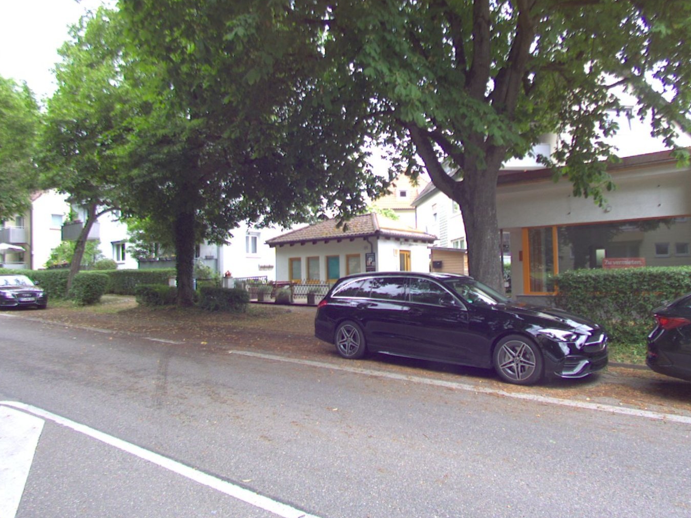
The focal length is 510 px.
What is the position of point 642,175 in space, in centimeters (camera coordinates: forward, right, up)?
(1259, 734, 202)

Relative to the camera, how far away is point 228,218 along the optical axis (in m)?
18.9

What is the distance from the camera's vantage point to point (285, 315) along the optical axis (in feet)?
52.7

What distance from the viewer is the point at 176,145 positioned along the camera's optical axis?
12.4 metres

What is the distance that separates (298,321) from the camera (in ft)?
47.6

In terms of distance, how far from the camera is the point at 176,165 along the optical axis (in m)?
12.1

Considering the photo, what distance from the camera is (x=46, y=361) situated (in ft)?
27.6

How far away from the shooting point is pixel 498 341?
6759mm

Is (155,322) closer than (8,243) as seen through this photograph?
Yes

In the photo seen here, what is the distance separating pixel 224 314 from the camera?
15.3m

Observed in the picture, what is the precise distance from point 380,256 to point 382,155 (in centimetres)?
601

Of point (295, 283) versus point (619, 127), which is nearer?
point (619, 127)

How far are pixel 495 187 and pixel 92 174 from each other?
1086 cm

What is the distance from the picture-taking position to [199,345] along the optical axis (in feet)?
33.0

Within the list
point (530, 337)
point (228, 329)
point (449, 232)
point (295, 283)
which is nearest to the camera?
point (530, 337)

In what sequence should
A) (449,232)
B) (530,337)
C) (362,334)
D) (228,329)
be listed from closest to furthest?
(530,337), (362,334), (228,329), (449,232)

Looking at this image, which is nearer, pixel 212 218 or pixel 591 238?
pixel 591 238

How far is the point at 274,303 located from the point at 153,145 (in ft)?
31.0

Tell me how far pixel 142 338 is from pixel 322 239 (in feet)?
38.7

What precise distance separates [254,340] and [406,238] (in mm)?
12525

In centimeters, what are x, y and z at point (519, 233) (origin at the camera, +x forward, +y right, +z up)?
(1648, 561, 79)

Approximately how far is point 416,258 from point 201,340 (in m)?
14.1

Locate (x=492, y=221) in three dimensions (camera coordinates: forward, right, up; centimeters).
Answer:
(1000, 289, 71)
